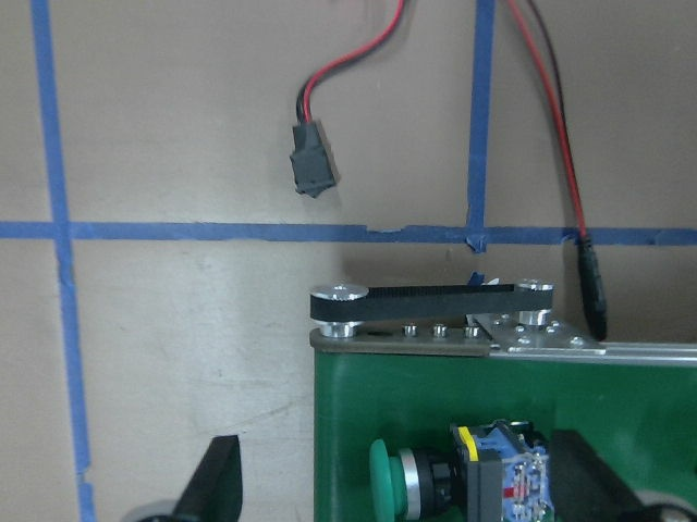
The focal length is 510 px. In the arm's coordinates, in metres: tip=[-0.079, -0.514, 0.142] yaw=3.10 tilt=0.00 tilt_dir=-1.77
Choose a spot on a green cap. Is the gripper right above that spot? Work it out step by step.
Green cap: pixel (388, 484)
Where the gripper would land: (380, 373)
Offset right in the picture ≈ 0.002 m
Offset up in the picture ≈ -0.042 m
Picture right, in the arm's axes = (cos(yaw), sin(yaw)) = (cos(3.10), sin(3.10)) = (-0.999, 0.042)
Picture up, in the arm's axes = (-sin(yaw), cos(yaw)) = (-0.042, -0.999)
Move = offset right × picture right + offset up × picture up = 0.002 × (-0.999, 0.042) + (-0.042) × (-0.042, -0.999) = (0.000, 0.042) m
Target = tip + move = (-0.079, -0.514) + (0.000, 0.042) = (-0.079, -0.472) m
Length of the move = √(0.000² + 0.042²) = 0.042 m
Lined up (within 0.02 m)? 0.042 ≥ 0.02, so no
